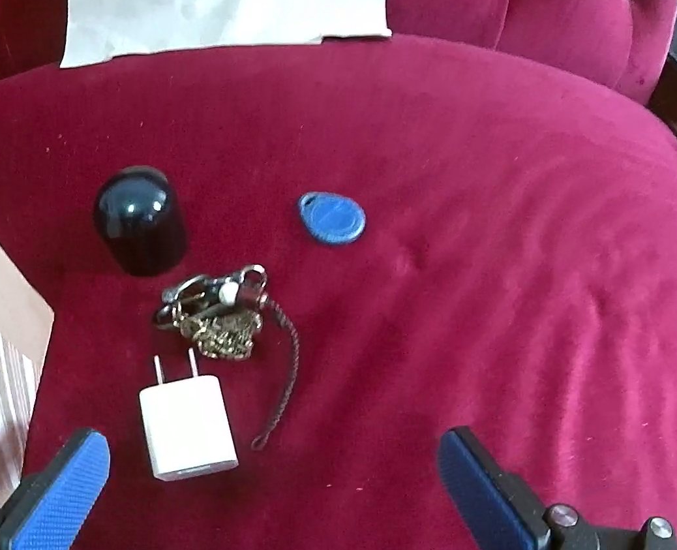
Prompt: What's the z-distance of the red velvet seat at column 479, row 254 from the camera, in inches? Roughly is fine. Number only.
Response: 7

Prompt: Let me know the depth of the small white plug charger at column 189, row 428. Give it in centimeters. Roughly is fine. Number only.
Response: 11

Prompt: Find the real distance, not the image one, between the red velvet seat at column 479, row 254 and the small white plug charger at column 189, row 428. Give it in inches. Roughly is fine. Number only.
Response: 6

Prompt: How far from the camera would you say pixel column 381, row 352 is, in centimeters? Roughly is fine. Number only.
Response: 16

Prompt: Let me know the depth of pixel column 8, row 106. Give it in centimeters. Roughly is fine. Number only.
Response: 26

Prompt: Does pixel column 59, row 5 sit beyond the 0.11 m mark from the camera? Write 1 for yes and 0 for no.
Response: 1

